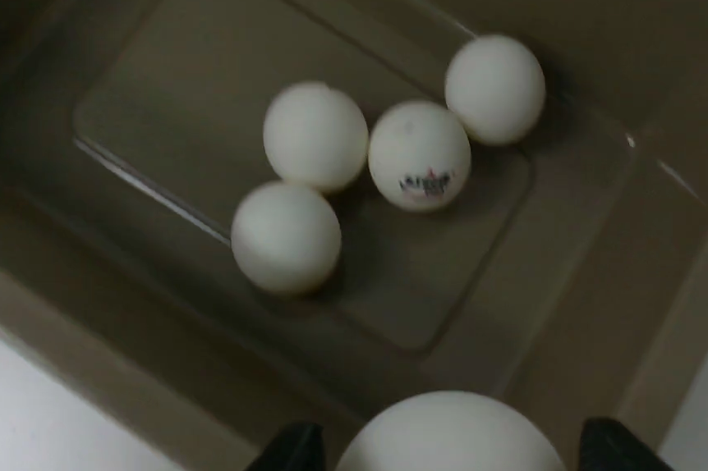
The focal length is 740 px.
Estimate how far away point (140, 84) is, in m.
0.302
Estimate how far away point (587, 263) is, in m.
0.296
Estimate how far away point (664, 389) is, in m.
0.201
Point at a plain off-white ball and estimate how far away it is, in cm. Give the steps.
Location: (283, 226)
Edge pixels: (231, 231), (340, 247)
Span in the image = √((340 - 231)² + (247 - 231)²) = 110 px
Actual span ≈ 3.8 cm
Distance from the camera = focal length × actual span / span in the image = 740 × 3.8 / 110 = 25.6 cm
